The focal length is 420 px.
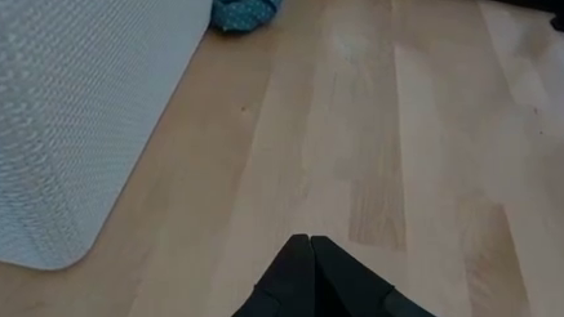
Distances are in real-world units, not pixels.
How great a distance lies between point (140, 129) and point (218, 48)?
0.171 meters

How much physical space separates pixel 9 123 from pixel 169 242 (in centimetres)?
13.6

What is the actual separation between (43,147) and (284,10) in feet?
1.282

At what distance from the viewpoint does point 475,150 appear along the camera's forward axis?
379 mm

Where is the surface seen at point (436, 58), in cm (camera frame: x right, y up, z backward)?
(17.5, 11.2, -48.2)

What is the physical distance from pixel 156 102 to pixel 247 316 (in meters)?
0.272

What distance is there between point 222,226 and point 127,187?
74 millimetres

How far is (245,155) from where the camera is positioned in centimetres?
32.9

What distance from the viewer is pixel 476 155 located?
1.229 ft

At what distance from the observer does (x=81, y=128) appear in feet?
0.650

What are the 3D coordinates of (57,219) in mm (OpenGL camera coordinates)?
(-109, -30, -199)

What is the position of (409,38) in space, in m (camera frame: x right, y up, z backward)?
(0.151, 0.142, -0.506)

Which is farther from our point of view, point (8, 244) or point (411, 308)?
point (8, 244)

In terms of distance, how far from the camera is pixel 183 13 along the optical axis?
329mm

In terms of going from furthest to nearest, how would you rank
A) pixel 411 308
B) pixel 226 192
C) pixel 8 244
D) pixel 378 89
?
pixel 378 89, pixel 226 192, pixel 8 244, pixel 411 308

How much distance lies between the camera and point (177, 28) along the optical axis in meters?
0.323

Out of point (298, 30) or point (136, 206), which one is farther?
point (298, 30)

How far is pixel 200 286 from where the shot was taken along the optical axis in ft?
0.811

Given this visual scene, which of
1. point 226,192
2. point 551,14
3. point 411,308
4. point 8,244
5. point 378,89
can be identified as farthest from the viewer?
point 551,14

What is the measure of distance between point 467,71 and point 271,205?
1.004 ft

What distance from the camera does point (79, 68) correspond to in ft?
0.598

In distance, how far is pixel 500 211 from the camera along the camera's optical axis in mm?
329
